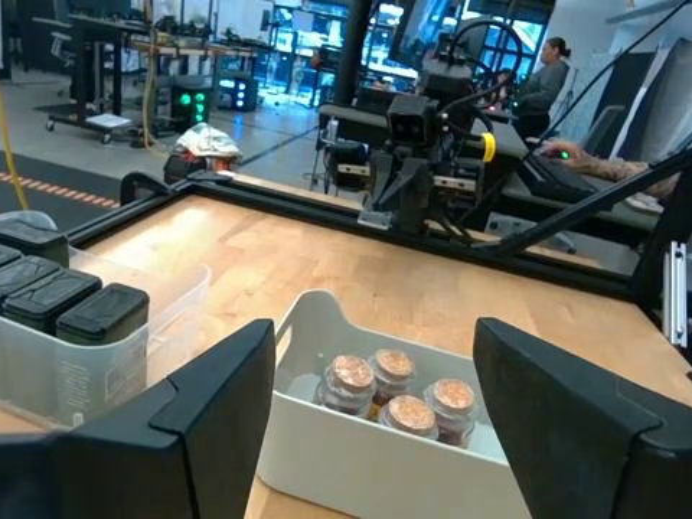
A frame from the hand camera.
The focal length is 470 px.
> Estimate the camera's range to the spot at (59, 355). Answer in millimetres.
Looks like 261 millimetres.
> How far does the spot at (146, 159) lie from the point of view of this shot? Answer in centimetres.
Roughly 379.9 centimetres from the viewpoint.
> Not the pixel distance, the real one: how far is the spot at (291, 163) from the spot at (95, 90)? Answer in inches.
Roughly 85.1 inches.
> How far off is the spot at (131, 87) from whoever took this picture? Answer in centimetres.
Estimated at 476.7 centimetres.
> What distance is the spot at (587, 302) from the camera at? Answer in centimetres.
It's 68.8 centimetres away.
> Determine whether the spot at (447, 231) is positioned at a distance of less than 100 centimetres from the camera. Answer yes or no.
Yes.
